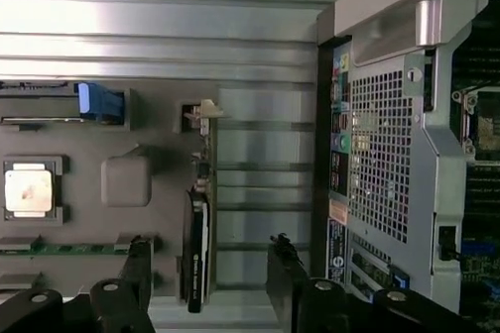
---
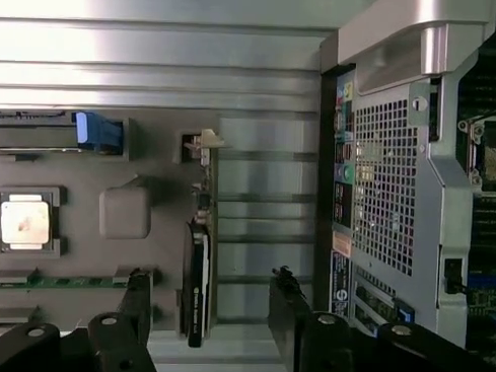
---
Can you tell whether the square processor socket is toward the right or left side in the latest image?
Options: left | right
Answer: left
